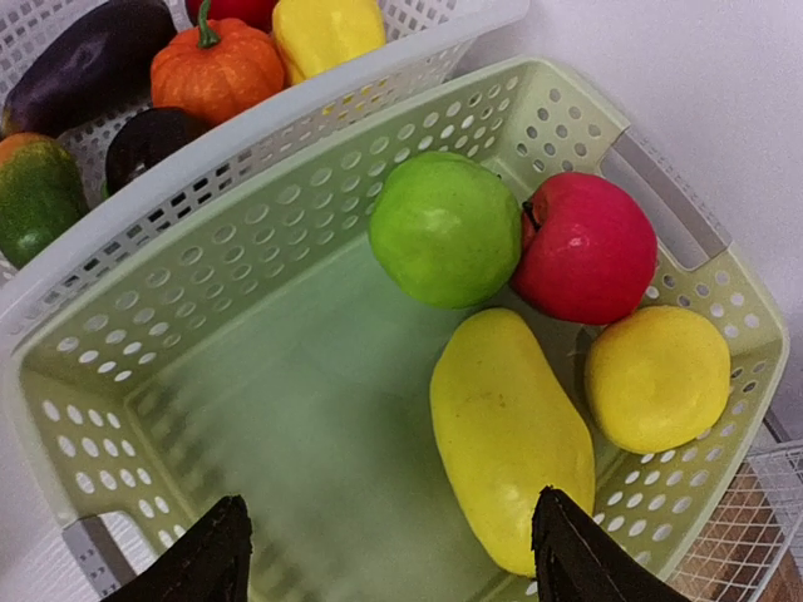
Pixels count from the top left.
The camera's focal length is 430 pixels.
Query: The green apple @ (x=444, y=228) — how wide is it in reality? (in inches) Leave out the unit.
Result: 2.7
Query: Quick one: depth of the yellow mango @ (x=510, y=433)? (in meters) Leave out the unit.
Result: 0.157
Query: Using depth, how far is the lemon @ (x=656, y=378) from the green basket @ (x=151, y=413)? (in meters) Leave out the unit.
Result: 0.238
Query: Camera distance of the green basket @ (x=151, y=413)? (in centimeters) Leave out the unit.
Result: 18.6
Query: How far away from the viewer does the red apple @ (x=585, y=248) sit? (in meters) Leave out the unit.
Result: 0.178
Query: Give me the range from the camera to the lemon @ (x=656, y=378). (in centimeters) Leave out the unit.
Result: 16.4
